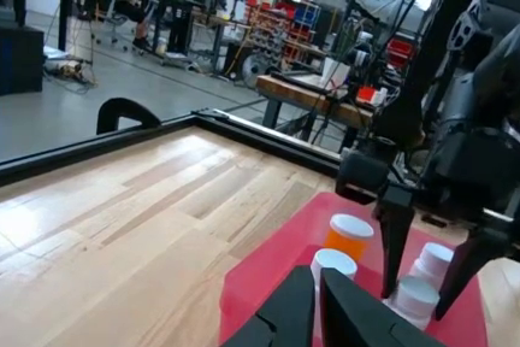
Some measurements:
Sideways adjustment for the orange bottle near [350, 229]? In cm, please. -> Looks like 5.4 cm to the right.
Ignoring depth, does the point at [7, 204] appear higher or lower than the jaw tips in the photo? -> In the photo, the point at [7, 204] appears higher than the jaw tips.
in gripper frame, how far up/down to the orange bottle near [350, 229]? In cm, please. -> Go 8.4 cm down.
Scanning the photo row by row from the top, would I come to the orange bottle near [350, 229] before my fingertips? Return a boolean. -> True.
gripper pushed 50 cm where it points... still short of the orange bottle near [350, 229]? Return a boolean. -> False
